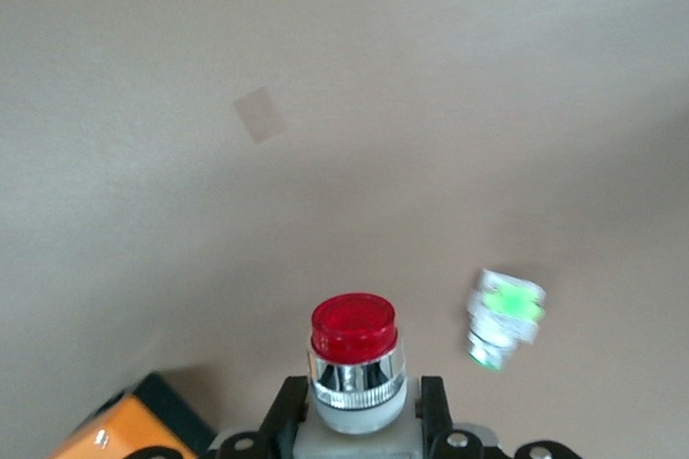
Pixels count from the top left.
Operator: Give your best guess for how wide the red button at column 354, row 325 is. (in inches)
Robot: 0.9 in
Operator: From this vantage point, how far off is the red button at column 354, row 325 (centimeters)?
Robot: 13.4 cm
